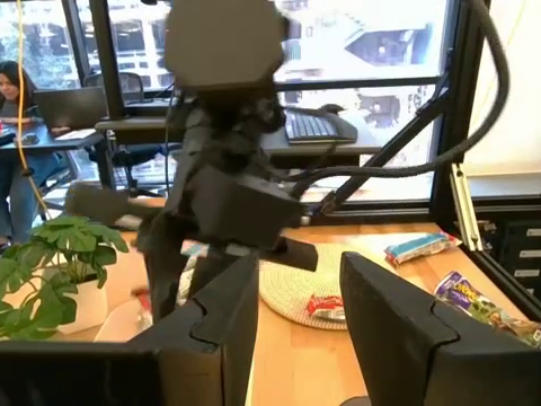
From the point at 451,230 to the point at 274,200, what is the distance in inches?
22.21

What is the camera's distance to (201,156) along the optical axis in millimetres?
228

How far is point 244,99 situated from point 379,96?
3.412 meters

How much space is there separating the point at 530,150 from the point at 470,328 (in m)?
3.914

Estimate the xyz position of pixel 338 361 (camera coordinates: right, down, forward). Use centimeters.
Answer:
(7.2, 16.9, 38.8)

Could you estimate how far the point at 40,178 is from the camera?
2.221 meters

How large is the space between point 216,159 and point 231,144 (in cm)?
1.5

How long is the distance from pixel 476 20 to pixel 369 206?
1.144ft

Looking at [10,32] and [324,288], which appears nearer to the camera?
[324,288]

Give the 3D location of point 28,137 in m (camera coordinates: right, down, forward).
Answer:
(-1.300, -0.354, 1.904)

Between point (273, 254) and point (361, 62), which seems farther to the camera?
point (361, 62)

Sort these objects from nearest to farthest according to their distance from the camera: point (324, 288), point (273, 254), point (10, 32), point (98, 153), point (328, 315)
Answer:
point (273, 254)
point (328, 315)
point (324, 288)
point (98, 153)
point (10, 32)

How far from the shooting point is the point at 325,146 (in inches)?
39.27

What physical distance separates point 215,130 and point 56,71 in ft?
11.381

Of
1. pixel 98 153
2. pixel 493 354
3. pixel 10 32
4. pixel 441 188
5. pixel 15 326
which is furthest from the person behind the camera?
pixel 10 32

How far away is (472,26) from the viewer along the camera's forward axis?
577 mm

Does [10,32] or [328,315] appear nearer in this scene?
[328,315]

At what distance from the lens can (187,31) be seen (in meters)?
0.191

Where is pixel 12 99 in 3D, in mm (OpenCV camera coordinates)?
(-1707, -683, 2342)

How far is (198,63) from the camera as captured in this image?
189 mm

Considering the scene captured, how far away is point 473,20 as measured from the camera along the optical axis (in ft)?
1.879

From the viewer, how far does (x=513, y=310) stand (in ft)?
1.511

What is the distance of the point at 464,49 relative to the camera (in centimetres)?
58.7
